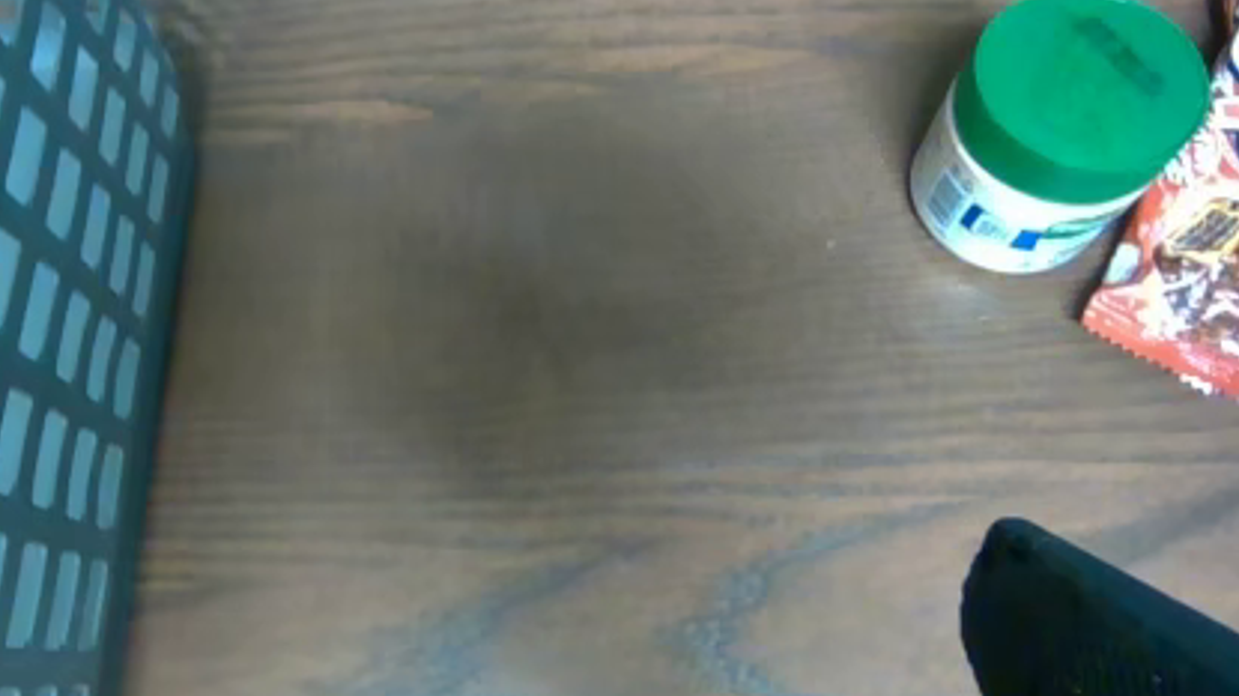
Q: Work out how long the jar at <1073, 106> is. [centimeters] Just the number.
A: 9.9
Q: What width must the gripper clear to close on the jar at <1073, 106> in centimeters? Just the number.
A: 6.3
Q: What distance is the jar at <1073, 106> from the camera at in centimeters? Just the number.
A: 28.8
